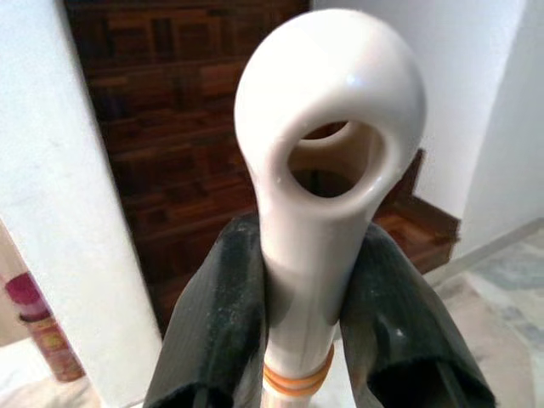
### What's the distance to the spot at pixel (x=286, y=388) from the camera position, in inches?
approx. 4.0 inches

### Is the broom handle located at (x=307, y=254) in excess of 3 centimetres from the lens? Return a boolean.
true

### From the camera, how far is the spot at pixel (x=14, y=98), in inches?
approx. 16.6 inches

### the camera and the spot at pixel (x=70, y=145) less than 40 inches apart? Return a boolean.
true

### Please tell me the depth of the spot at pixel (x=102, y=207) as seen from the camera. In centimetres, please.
approx. 53.7 centimetres

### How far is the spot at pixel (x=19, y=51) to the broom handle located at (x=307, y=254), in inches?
approx. 19.1 inches

